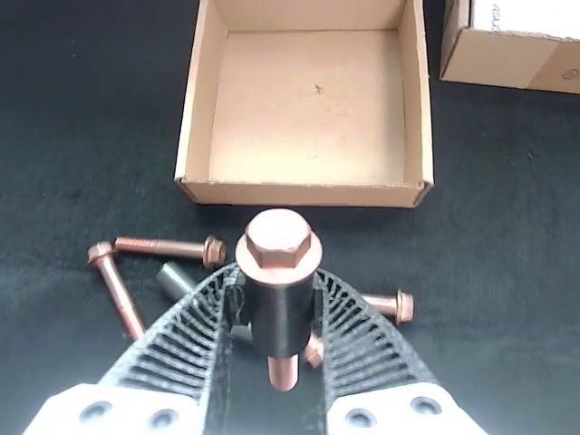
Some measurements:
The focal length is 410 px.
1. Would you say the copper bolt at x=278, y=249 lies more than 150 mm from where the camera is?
No
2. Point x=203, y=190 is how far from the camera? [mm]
268 mm, roughly.
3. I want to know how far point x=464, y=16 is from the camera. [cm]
I'd estimate 27.4 cm.
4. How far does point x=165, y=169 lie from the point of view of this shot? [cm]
It's 30.9 cm away.
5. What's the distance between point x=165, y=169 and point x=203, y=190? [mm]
59 mm or so.
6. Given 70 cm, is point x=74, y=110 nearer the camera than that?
Yes
